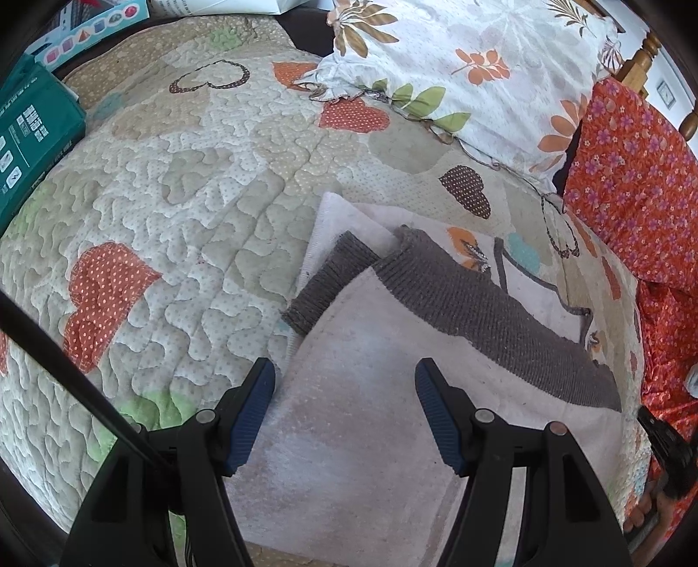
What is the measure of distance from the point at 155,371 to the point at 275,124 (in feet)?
0.803

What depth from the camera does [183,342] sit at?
0.134 m

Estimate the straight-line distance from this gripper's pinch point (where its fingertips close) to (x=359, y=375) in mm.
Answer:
12

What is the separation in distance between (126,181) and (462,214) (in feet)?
1.068

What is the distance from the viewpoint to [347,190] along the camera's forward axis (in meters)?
0.222

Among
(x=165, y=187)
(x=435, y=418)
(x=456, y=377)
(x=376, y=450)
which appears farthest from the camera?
(x=165, y=187)

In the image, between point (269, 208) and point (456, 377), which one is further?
point (269, 208)

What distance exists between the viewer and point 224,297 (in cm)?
15.6

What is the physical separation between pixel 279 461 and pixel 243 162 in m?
0.217

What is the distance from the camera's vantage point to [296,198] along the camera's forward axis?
20.3cm

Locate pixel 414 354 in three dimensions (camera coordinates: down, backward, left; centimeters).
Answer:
(3.6, -14.8, -4.0)

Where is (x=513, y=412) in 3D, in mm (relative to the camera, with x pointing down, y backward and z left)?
(82, -143, -115)

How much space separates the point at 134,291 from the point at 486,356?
9.17 inches

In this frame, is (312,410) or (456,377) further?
(456,377)

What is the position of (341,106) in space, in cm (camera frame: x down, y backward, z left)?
(-22.7, -27.0, 0.4)

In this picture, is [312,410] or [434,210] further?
[434,210]

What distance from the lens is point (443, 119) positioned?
286 mm

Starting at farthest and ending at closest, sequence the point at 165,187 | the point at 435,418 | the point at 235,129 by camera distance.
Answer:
the point at 235,129
the point at 165,187
the point at 435,418

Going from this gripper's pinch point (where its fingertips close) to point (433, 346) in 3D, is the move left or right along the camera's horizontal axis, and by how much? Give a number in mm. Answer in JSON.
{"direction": "right", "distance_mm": 54}

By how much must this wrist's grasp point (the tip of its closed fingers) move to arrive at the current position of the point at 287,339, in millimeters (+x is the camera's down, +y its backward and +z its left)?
(-6, -28, 35)

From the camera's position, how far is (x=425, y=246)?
0.197m

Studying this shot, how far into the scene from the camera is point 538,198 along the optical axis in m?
0.321

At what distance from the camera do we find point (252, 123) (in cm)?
22.0

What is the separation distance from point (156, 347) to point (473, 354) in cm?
19.6

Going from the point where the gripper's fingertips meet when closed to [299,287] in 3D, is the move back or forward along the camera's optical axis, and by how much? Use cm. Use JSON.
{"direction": "forward", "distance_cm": 3.8}

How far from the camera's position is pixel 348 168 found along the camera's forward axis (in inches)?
9.17

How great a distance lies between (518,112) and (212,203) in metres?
0.385
